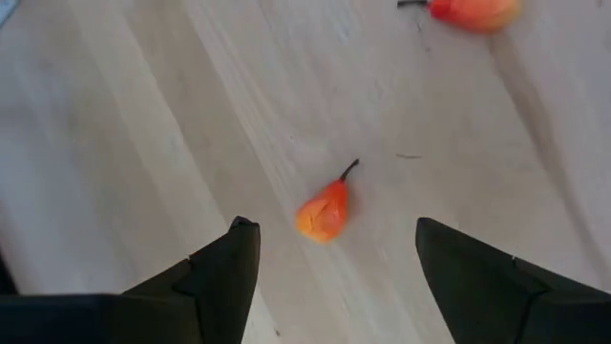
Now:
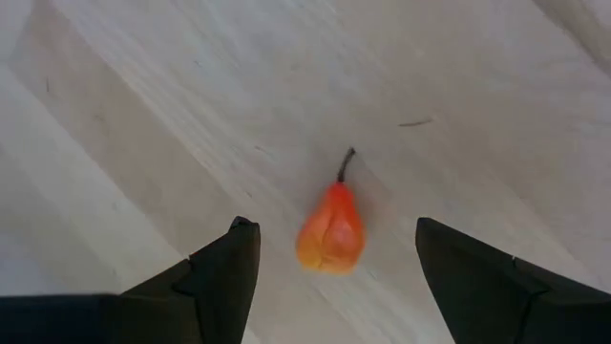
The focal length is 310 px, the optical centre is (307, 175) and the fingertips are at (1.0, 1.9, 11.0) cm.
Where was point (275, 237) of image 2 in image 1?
[284, 203]
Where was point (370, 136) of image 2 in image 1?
[373, 155]
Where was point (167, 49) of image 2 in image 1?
[246, 42]
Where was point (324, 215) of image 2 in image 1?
[322, 200]
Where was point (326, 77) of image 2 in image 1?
[355, 103]
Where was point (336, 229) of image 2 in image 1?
[327, 212]
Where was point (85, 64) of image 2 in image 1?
[183, 34]
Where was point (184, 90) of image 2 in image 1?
[250, 77]
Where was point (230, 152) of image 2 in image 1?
[271, 134]
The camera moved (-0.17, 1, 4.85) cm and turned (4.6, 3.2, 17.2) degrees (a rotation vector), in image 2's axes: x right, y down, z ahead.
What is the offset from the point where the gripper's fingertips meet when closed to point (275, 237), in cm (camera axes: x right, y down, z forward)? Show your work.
Same point in image 1: (284, 203)
Lens distortion: small
With the camera's turn undone = (284, 203) rotated by (-4.6, -3.2, -17.2) degrees = (280, 236)
Parallax in x = 280 - 275 = 5 px, too small to triangulate
Depth ≈ 14.7 cm
Right of the camera = (x - centre x) · depth / focal length = (275 - 307) · 14.7 / 310 = -1.5 cm
Down from the camera = (y - centre y) · depth / focal length = (237 - 175) · 14.7 / 310 = 2.9 cm
Offset = (right, down, depth) - fingertips = (-1.5, 2.9, 14.7) - (1.0, 1.9, 11.0) = (-2.5, 1.0, 3.7) cm
If I closed now, would that point be between the fingertips? no
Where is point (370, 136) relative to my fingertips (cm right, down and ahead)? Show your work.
Same point in image 1: (373, 155)
Lens distortion: small
With the camera's turn undone = (373, 155) rotated by (-4.6, -3.2, -17.2) degrees = (350, 164)
Parallax in y = 164 - 136 = 28 px
Pixels from centre = 164 - 175 = -11 px
Depth = (focal length · move down - pixels from centre · move ahead) / parallax = (310 · 1 - (-11) · 4.85) / 28 = (310 - (-53.35)) / 28 = 363.35 / 28 = 13.0 cm
Right of the camera = (x - centre x) · depth / focal length = (370 - 307) · 13.0 / 310 = 2.6 cm
Down from the camera = (y - centre y) · depth / focal length = (136 - 175) · 13.0 / 310 = -1.6 cm
Offset = (right, down, depth) - fingertips = (2.6, -1.6, 13.0) - (1.0, 1.9, 11.0) = (1.6, -3.5, 2.0) cm
If I closed now, would that point be between the fingertips? no
